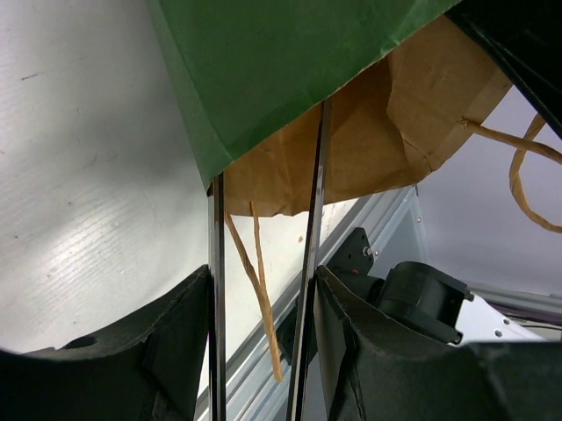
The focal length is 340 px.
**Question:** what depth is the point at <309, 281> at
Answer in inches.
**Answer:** 5.5

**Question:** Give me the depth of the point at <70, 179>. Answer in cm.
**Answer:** 21.7

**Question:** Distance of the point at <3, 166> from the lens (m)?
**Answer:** 0.192

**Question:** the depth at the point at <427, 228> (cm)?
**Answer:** 66.5

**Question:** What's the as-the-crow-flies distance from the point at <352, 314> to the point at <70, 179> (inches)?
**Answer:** 8.1

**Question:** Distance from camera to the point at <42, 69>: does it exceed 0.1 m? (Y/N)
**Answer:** Y

